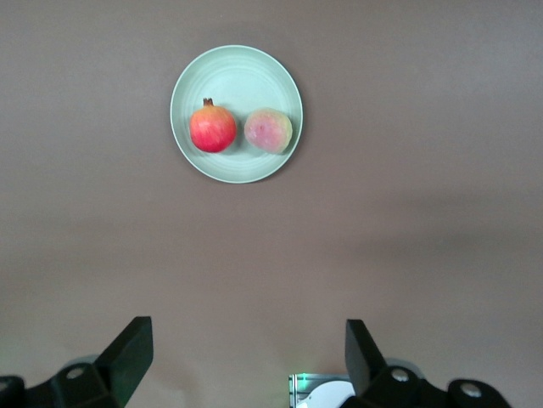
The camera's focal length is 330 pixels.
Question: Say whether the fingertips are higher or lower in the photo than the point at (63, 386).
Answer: higher

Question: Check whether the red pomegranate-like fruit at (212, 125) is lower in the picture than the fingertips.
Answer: no

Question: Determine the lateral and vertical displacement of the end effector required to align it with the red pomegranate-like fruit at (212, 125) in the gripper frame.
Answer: left 0.082 m and up 0.144 m

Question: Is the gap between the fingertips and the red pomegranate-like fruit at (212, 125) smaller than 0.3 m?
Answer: no

